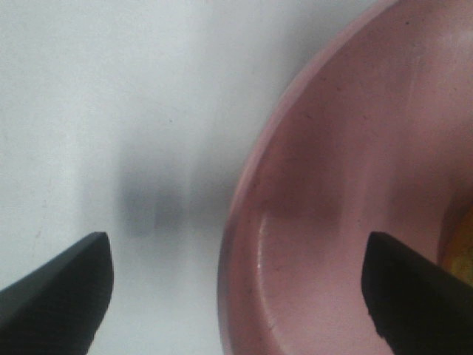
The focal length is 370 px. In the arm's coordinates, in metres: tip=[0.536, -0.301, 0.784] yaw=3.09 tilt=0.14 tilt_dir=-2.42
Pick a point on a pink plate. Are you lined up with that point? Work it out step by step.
Pink plate: at (354, 185)
Where the gripper would land: (231, 235)
Offset right in the picture: about 0.046 m
Offset up in the picture: about 0.017 m
Picture right, in the arm's axes = (cos(yaw), sin(yaw)) = (cos(3.09), sin(3.09)) = (-0.999, 0.052)
Picture up, in the arm's axes = (-sin(yaw), cos(yaw)) = (-0.052, -0.999)
Move = offset right * picture right + offset up * picture up = 0.046 * (-0.999, 0.052) + 0.017 * (-0.052, -0.999) = (-0.047, -0.015) m
Target = tip + move = (0.536, -0.301) + (-0.047, -0.015) = (0.489, -0.316) m
Length of the move = sqrt((-0.047)^2 + (-0.015)^2) = 0.049 m
Lined up (within 0.02 m)? 0.049 >= 0.02, so no
